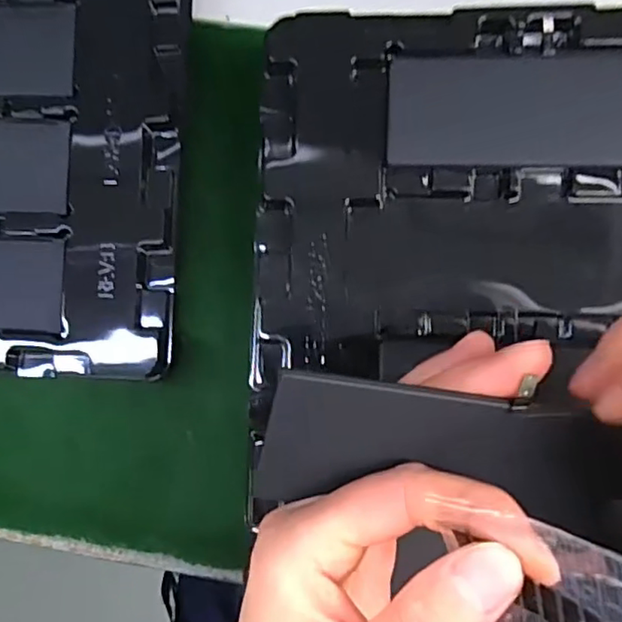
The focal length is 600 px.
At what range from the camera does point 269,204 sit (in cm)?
26.8

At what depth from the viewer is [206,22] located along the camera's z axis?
333 millimetres

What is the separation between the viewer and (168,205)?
1.000ft

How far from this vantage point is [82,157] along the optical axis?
0.995 feet

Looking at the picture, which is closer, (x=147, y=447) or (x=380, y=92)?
(x=380, y=92)

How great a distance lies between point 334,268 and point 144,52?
0.155 metres

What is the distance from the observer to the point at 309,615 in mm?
164

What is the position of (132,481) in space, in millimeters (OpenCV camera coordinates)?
(-99, 94, 317)

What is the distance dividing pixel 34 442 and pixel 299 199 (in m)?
0.197

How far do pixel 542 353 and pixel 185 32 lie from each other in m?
0.251

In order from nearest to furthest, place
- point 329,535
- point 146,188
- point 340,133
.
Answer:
point 329,535 < point 340,133 < point 146,188

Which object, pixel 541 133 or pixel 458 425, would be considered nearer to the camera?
pixel 458 425

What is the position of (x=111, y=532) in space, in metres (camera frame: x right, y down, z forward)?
(-0.110, 0.122, 0.313)

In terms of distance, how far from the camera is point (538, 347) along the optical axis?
17.1cm

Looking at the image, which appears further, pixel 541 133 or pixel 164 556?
pixel 164 556

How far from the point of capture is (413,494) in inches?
6.55

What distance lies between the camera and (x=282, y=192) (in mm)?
268

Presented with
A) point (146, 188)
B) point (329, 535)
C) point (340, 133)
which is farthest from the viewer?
point (146, 188)

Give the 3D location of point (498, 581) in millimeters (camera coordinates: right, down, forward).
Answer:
(46, 68, 153)

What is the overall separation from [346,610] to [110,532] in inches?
7.53

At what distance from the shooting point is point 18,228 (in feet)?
0.990

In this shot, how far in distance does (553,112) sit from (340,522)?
205mm

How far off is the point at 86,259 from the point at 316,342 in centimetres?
12.8
